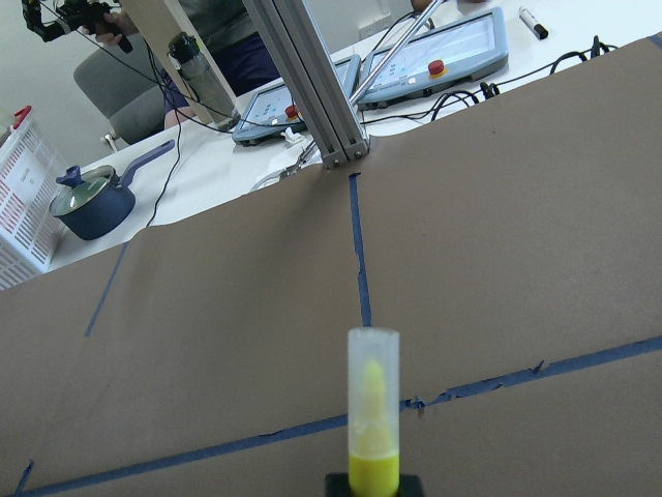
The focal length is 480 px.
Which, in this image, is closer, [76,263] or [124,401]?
[124,401]

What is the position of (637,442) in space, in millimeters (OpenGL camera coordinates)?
(196, -125, -305)

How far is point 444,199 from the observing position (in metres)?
0.544

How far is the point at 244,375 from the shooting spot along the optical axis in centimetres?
48.6

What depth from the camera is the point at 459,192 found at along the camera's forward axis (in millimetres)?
541

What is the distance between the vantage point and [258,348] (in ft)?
1.652

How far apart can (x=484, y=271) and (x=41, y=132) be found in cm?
127.7

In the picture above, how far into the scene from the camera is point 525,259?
0.440 meters

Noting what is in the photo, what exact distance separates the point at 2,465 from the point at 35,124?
100.3 centimetres

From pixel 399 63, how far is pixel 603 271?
0.734 metres

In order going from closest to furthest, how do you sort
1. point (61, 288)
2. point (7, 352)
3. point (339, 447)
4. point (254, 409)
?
point (339, 447) → point (254, 409) → point (7, 352) → point (61, 288)

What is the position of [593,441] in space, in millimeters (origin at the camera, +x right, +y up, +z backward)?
(173, -129, -316)

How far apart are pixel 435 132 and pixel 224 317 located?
0.364 meters

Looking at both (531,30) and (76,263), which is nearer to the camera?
(76,263)

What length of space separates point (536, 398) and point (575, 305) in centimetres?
8.8

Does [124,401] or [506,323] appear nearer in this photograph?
[506,323]

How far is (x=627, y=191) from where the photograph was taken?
1.463 feet

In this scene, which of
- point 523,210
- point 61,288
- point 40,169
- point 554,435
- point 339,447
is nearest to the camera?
point 554,435

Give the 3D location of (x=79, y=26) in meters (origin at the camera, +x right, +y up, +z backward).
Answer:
(-0.651, 0.568, -1.226)

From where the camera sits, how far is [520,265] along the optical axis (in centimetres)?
43.8

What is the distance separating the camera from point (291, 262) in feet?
1.900

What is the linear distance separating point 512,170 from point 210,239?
16.43 inches

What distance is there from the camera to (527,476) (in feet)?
1.043
